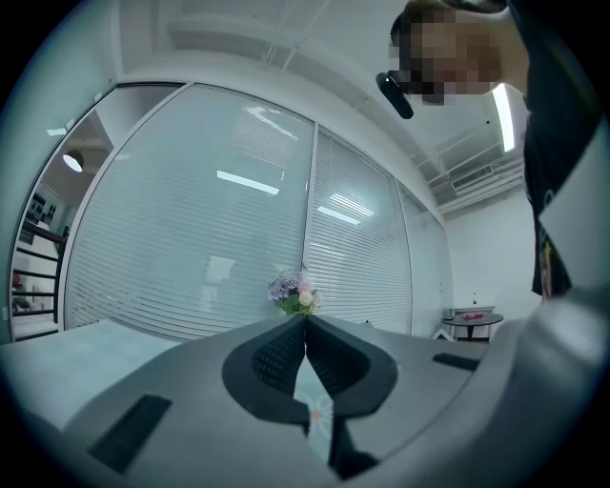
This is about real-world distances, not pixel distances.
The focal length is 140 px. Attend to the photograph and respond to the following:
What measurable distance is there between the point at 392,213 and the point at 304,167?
3.056 feet

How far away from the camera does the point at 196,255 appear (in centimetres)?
47.2

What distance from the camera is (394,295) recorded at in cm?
96.2

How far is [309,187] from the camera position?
79.3 centimetres

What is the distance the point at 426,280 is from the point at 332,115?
2.06 metres

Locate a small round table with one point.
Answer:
[468,323]

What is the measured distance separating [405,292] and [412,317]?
271mm

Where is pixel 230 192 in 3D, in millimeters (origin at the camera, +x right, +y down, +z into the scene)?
(-334, -238, 583)

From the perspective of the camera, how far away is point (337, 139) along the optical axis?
110.5 centimetres

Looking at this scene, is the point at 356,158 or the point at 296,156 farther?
the point at 356,158

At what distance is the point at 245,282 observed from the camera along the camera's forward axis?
537mm

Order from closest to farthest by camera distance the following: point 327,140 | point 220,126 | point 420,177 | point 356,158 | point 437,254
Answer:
point 220,126 < point 327,140 < point 356,158 < point 437,254 < point 420,177

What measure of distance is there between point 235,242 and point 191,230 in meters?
0.19

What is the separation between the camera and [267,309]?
0.55 metres

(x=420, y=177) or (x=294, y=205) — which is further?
(x=420, y=177)

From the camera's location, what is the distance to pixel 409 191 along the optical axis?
1562mm

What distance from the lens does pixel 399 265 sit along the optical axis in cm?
108.5

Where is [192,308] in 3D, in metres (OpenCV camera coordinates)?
(-0.411, 0.232, 0.421)
